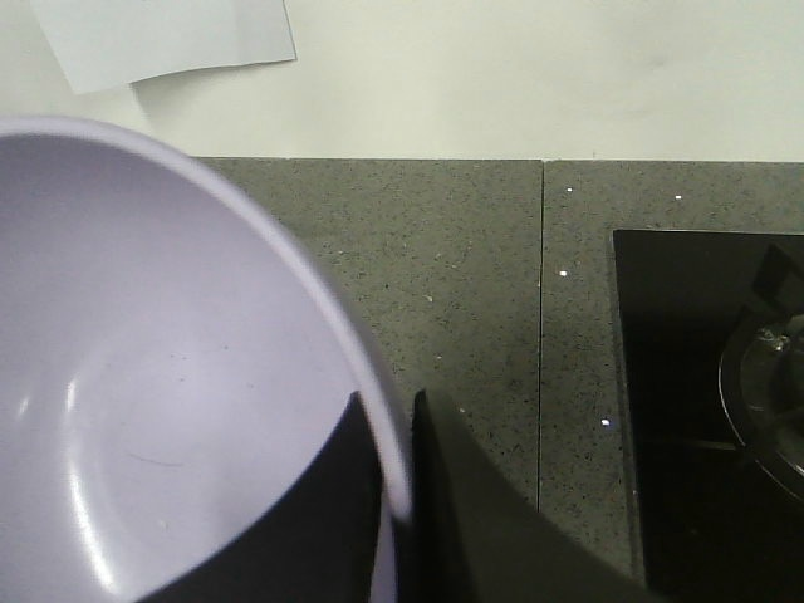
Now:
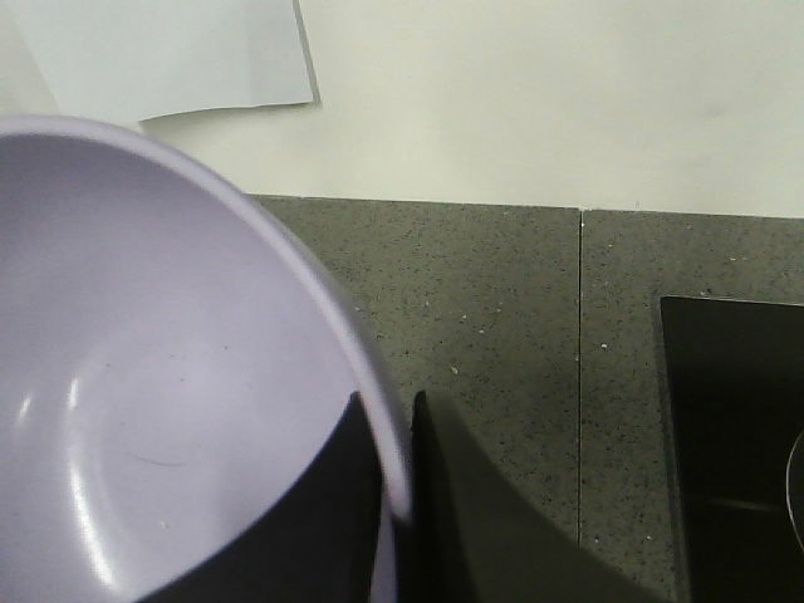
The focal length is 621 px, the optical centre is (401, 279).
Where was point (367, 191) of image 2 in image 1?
[347, 150]
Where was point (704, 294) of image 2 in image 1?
[652, 227]
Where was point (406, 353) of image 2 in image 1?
[385, 287]
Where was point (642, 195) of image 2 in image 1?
[598, 144]
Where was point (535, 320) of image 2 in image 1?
[502, 255]
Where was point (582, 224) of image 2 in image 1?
[544, 173]
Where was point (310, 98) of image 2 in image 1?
[293, 56]
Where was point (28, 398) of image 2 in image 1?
moved
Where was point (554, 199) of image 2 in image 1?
[519, 151]
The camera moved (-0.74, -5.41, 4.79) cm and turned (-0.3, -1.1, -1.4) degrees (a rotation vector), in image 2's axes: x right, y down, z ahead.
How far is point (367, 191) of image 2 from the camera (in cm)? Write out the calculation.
In image 1: (347, 150)
Lens distortion: small
Corrected for the turn = (347, 150) rotated by (0.3, 1.1, 1.4) degrees = (362, 146)
Parallax in y = 146 - 191 = -45 px
Pixels from centre = 146 - 279 = -133 px
Depth = (focal length * move down - pixels from centre * move ahead) / parallax = (621 * (-5.41) - (-133) * 4.79) / (-45) = (-3359.61 - (-637.07)) / (-45) = -2722.54 / (-45) = 60.5 cm
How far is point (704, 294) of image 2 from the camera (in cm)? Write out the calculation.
In image 1: (652, 227)
Lens distortion: small
Corrected for the turn = (652, 227) rotated by (0.3, 1.1, 1.4) degrees = (667, 230)
Parallax in y = 230 - 294 = -64 px
Pixels from centre = 230 - 279 = -49 px
Depth = (focal length * move down - pixels from centre * move ahead) / parallax = (621 * (-5.41) - (-49) * 4.79) / (-64) = (-3359.61 - (-234.71)) / (-64) = -3124.9 / (-64) = 48.8 cm
